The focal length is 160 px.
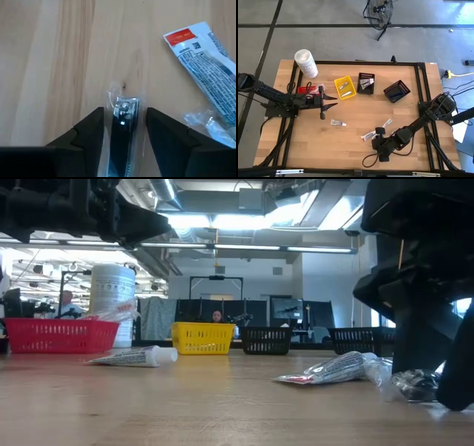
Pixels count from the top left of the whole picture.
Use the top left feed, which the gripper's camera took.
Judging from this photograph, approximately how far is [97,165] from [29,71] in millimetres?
78

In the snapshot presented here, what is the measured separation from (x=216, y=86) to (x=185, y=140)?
0.051 metres

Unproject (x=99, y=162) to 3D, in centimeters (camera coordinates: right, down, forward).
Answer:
(-1.1, 4.1, 8.9)

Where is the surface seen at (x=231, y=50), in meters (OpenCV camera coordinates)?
(0.080, -0.027, 0.114)

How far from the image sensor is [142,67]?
111 mm

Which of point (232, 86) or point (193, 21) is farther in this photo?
point (193, 21)

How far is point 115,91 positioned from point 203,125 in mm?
61

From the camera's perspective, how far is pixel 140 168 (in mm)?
98

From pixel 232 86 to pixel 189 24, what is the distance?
0.053 m

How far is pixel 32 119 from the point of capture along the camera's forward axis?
0.103m

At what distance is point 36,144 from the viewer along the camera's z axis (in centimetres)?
10.0

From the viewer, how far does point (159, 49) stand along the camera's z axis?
114 millimetres

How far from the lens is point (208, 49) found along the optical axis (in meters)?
0.107

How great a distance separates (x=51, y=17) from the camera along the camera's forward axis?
0.389 ft

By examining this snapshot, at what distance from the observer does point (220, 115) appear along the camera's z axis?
9.9 cm

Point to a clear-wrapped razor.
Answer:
(123, 114)

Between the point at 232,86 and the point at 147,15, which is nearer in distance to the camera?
the point at 232,86
